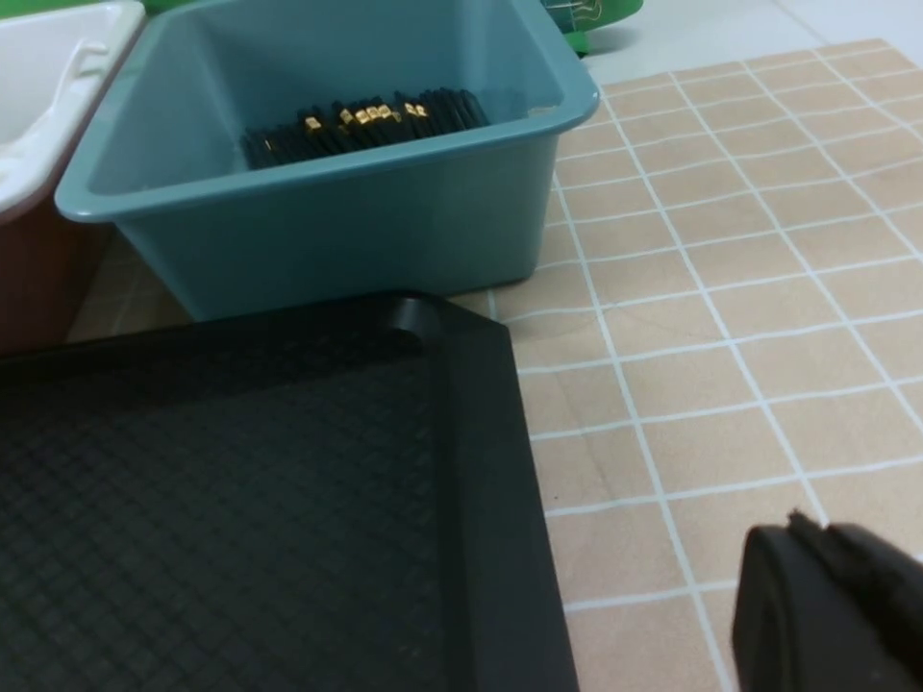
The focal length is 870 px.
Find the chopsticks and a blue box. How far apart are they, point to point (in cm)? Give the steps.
Chopsticks: at (362, 126), depth ~ 58.0 cm
Blue box: at (333, 222), depth ~ 38.3 cm
Offset in the image plane ~ 9.6 cm
Depth offset = 58.0 - 38.3 = 19.7 cm
Straight-line distance = sqrt(offset in the image plane**2 + depth offset**2) = sqrt(9.6**2 + 19.7**2) = 21.9 cm
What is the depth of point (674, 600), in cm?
28.1
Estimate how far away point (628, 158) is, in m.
0.541
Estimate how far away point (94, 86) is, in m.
0.463
